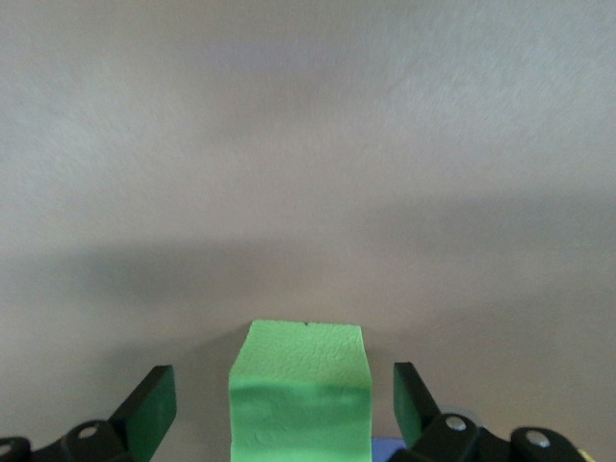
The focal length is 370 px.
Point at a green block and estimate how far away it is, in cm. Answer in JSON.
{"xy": [300, 382], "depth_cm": 15.1}
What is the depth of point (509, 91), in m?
0.182
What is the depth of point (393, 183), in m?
0.193
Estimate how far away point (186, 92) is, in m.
0.191
